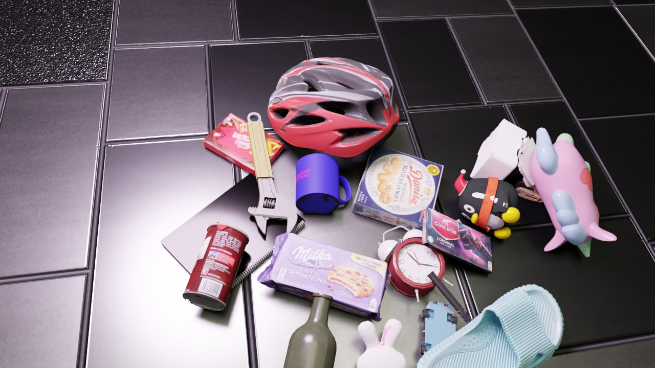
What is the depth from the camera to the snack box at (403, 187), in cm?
89.2
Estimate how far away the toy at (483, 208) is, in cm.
86.6
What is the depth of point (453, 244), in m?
0.815
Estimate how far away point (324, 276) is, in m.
0.746
